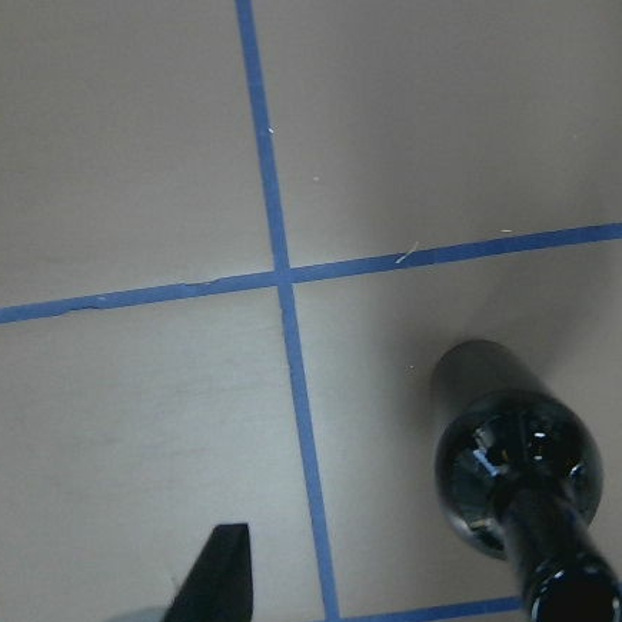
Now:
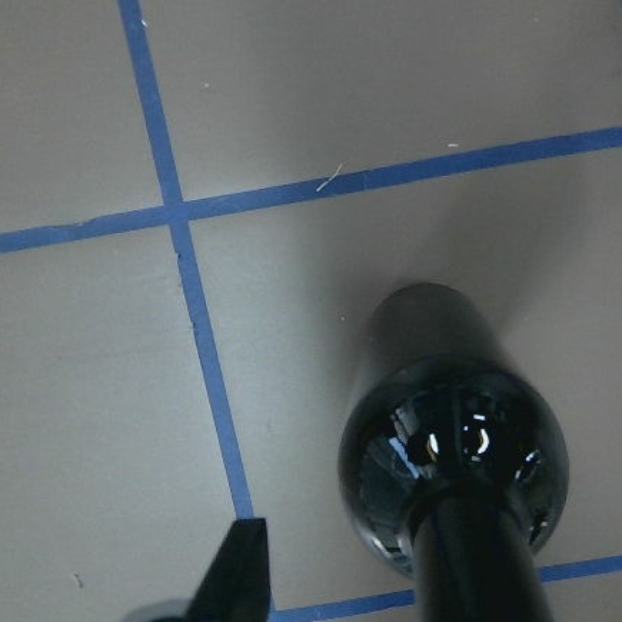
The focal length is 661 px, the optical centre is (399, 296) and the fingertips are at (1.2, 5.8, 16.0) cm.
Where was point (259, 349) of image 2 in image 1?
[342, 389]
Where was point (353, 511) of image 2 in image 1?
[447, 504]
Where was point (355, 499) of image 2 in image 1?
[449, 495]
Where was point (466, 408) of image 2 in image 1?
[530, 427]
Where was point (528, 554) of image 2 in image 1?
[585, 526]
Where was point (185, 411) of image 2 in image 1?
[277, 439]
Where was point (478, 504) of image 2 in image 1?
[544, 493]
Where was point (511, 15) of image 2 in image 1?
[555, 132]
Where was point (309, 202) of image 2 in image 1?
[390, 271]
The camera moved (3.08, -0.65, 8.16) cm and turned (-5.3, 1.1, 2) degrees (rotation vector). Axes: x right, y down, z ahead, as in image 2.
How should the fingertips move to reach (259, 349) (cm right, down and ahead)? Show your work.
Match in image 1: (342, 389)
Lens distortion: small
Without the rotation = (342, 389) rotated by (5.3, -1.1, -2) degrees = (332, 330)
Parallax in x = 332 - 259 = 73 px
Pixels from centre = 332 - 399 = -67 px
Depth = (focal length * move right - pixels from centre * move ahead) / parallax = (661 * 3.08 - (-67) * 8.16) / 73 = (2035.88 - (-546.72)) / 73 = 2582.6 / 73 = 35.4 cm
Right of the camera = (x - centre x) * depth / focal length = (259 - 399) * 35.4 / 661 = -7.5 cm
Down from the camera = (y - centre y) * depth / focal length = (349 - 296) * 35.4 / 661 = 2.8 cm
Offset = (right, down, depth) - fingertips = (-7.5, 2.8, 35.4) - (1.2, 5.8, 16.0) = (-8.7, -3.0, 19.4) cm
Between the fingers? no
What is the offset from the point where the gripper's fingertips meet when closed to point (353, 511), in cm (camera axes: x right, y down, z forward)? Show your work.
Match in image 1: (447, 504)
Lens distortion: small
Without the rotation = (447, 504) rotated by (5.3, -1.1, -2) degrees = (439, 437)
Parallax in x = 439 - 353 = 86 px
Pixels from centre = 439 - 399 = 40 px
Depth = (focal length * move right - pixels from centre * move ahead) / parallax = (661 * 3.08 - 40 * 8.16) / 86 = (2035.88 - 326.4) / 86 = 1709.48 / 86 = 19.9 cm
Right of the camera = (x - centre x) * depth / focal length = (353 - 399) * 19.9 / 661 = -1.4 cm
Down from the camera = (y - centre y) * depth / focal length = (511 - 296) * 19.9 / 661 = 6.5 cm
Offset = (right, down, depth) - fingertips = (-1.4, 6.5, 19.9) - (1.2, 5.8, 16.0) = (-2.6, 0.7, 3.9) cm
Between the fingers? no
